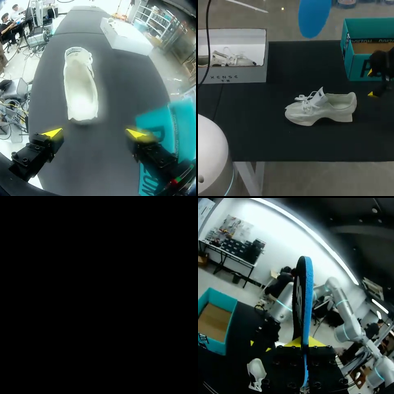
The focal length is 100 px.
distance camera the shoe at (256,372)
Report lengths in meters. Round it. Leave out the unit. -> 0.3
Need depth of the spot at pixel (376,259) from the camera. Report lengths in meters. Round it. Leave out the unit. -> 2.3
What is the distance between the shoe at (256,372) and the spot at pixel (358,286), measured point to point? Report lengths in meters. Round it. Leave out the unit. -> 5.6
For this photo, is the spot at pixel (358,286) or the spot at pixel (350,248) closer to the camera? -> spot at pixel (350,248)
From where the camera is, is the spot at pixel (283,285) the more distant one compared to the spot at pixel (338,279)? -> no
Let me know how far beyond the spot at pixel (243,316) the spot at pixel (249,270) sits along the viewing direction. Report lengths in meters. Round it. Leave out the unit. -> 2.1
